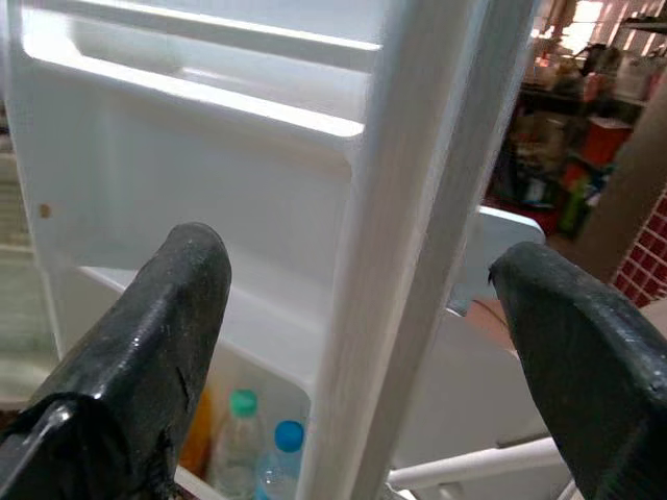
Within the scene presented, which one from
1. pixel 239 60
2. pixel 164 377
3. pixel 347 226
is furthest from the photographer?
pixel 239 60

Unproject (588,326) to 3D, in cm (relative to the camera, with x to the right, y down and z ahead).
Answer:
(4.2, 1.4, 6.8)

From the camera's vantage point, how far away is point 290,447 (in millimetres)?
426

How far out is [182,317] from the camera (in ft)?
0.226

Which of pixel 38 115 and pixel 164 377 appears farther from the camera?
pixel 38 115

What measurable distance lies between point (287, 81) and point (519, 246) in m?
0.217

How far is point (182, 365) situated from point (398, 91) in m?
0.133

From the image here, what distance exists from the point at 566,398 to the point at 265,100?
0.263 m

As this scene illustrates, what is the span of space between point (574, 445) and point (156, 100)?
1.078 feet

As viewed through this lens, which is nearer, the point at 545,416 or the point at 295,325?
the point at 545,416

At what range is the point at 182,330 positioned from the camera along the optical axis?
0.225ft

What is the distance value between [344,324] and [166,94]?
8.50 inches

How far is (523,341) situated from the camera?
88 mm

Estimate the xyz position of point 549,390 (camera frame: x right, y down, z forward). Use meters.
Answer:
(0.042, 0.028, 0.079)

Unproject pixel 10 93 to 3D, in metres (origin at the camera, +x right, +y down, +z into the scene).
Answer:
(-0.271, -0.128, 0.351)

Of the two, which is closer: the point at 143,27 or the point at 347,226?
the point at 347,226

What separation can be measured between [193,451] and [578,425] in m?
0.546

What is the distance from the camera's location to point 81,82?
36.8cm

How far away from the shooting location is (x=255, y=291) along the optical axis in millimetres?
431

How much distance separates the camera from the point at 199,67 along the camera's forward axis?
30.2 centimetres

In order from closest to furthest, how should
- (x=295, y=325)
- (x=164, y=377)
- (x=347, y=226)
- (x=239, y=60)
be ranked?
(x=164, y=377), (x=347, y=226), (x=239, y=60), (x=295, y=325)

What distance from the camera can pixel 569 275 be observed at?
8.0 centimetres

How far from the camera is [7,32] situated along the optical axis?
0.338m
